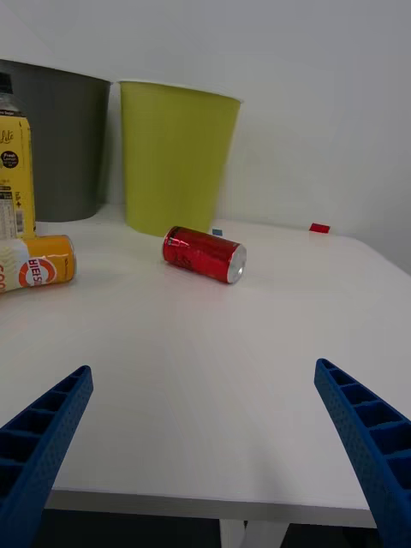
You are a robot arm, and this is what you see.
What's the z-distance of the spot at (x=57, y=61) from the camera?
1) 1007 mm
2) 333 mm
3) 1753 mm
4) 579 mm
4

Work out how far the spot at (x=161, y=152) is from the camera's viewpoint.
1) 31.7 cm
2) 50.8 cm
2

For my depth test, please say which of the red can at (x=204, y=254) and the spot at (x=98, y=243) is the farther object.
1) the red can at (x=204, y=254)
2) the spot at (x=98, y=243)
2

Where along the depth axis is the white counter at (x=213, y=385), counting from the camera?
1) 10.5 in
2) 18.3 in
1

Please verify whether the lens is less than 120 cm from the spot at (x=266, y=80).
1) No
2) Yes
2

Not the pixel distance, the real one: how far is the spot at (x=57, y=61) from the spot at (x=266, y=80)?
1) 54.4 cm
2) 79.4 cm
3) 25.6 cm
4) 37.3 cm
4

